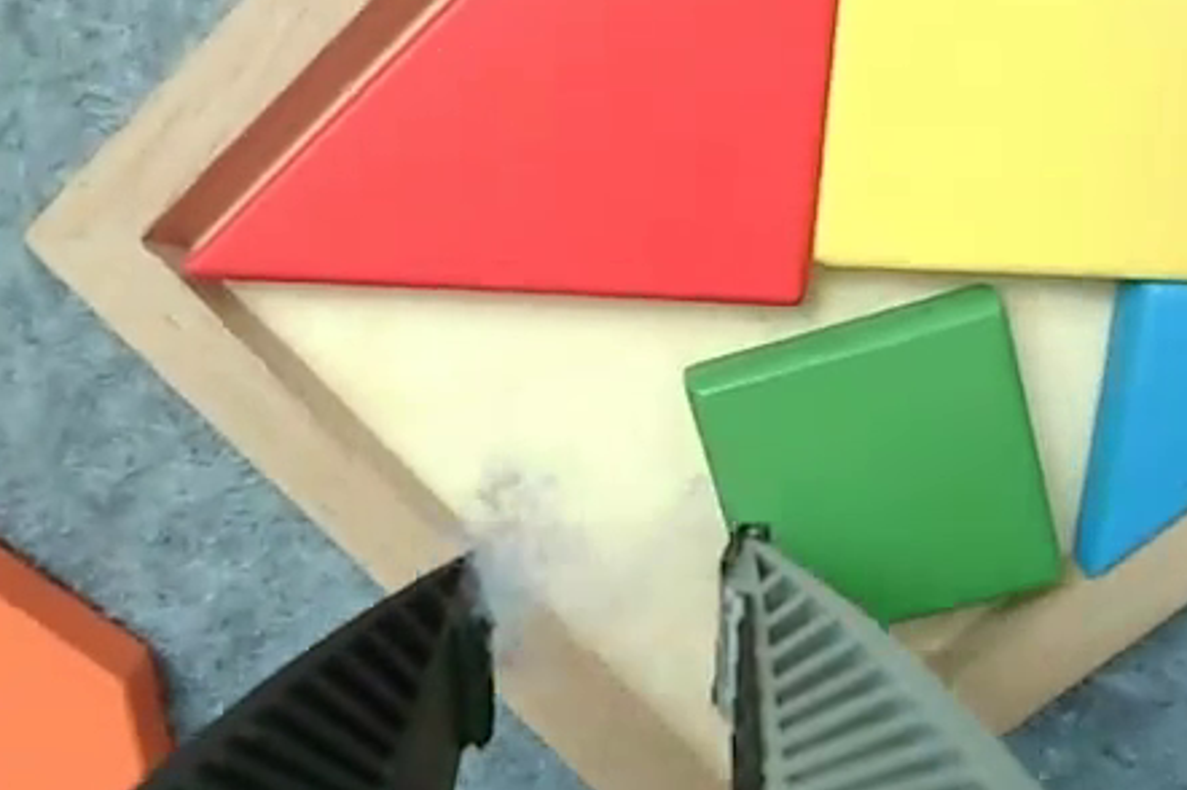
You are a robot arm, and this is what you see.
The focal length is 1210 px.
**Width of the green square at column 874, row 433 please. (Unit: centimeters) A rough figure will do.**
3 centimeters wide.

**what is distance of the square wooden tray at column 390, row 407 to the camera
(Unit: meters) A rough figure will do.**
Somewhere near 0.14 meters.

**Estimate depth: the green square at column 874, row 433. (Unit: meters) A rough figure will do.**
Close to 0.13 meters.

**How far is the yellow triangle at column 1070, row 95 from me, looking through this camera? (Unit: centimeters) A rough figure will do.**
The depth is 12 centimeters.

